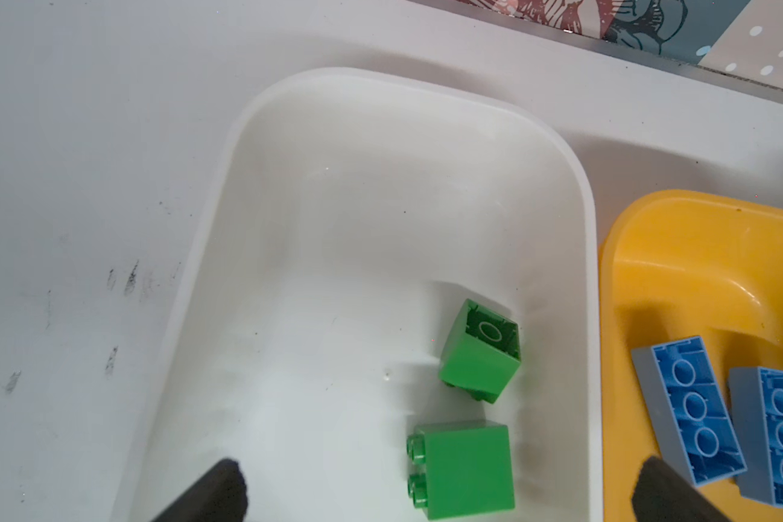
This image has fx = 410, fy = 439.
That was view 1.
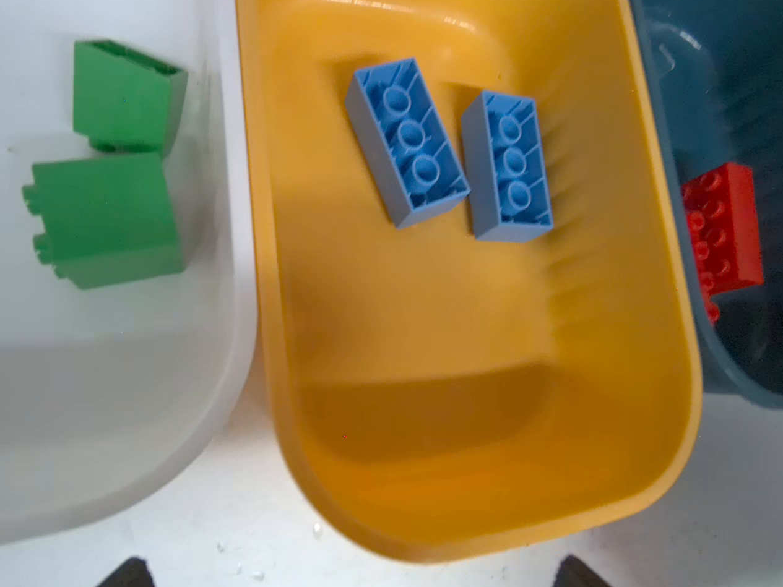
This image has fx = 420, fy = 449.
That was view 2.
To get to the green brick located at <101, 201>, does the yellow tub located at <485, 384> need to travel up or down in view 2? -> Up.
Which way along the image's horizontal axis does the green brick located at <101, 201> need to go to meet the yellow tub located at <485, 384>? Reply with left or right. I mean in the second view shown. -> Right.
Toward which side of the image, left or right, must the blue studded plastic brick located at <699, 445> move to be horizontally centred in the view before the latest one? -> Left.
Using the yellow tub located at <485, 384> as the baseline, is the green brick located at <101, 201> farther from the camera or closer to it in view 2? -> Closer.
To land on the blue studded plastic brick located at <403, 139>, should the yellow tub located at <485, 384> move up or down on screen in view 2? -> Up.
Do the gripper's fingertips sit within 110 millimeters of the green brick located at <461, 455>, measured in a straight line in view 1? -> Yes.
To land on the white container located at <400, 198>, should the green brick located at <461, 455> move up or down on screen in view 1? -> Up.
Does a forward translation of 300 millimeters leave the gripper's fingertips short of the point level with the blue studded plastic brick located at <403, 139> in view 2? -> No.
